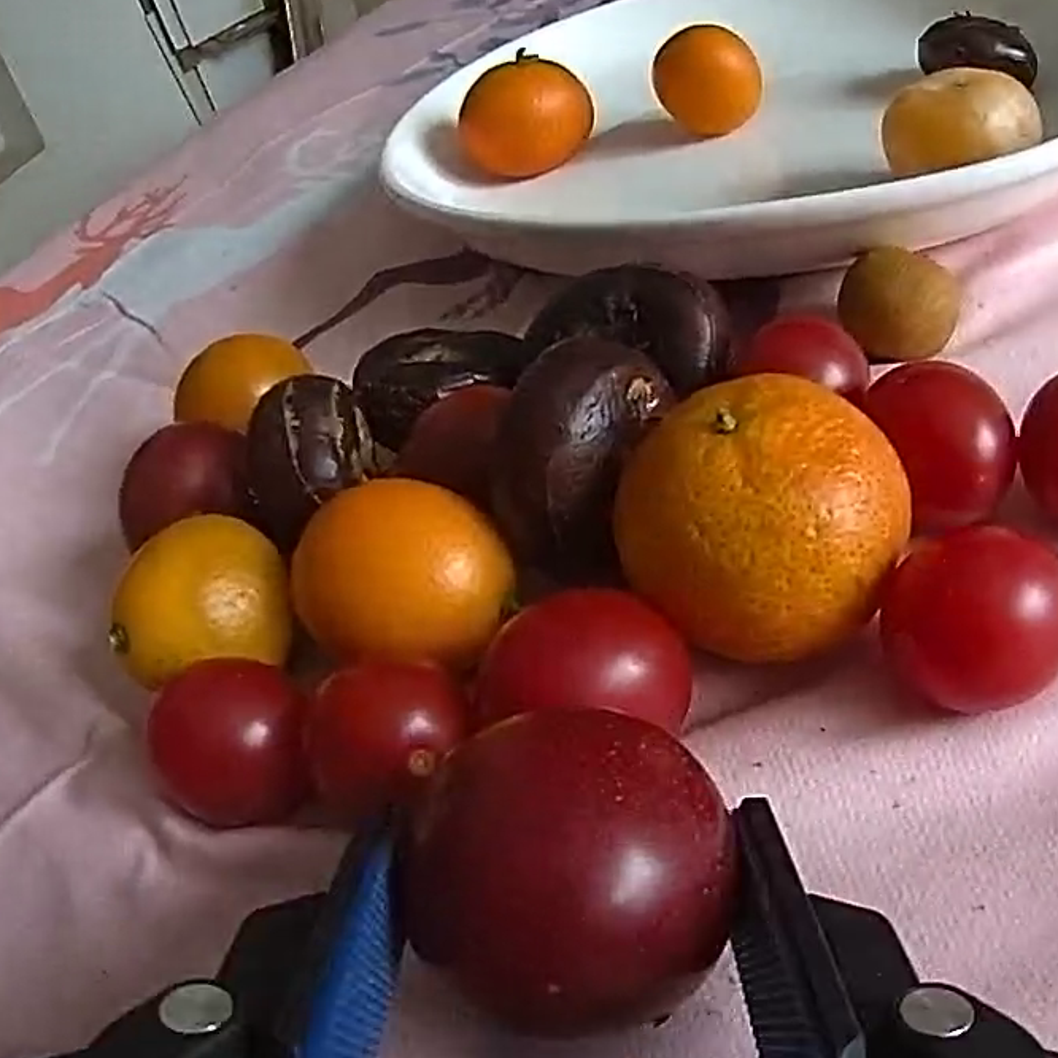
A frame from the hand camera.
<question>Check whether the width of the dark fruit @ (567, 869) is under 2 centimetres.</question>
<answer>nope</answer>
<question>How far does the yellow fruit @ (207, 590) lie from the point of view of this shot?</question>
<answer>The yellow fruit @ (207, 590) appears at a camera distance of 17 centimetres.</answer>
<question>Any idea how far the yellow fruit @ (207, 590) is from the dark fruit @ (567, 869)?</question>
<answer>A straight line from the yellow fruit @ (207, 590) to the dark fruit @ (567, 869) would be 10 centimetres long.</answer>
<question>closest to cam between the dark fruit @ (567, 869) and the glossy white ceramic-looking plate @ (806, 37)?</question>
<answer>In the comparison between the dark fruit @ (567, 869) and the glossy white ceramic-looking plate @ (806, 37), the closer to the camera is the dark fruit.</answer>
